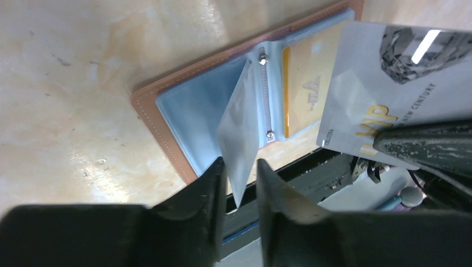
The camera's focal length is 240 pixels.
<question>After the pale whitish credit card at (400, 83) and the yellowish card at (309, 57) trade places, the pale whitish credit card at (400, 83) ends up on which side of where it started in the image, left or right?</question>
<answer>left</answer>
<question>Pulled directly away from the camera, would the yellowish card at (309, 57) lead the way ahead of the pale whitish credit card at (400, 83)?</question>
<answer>yes</answer>
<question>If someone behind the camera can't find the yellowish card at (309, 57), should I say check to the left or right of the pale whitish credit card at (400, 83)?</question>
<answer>left</answer>
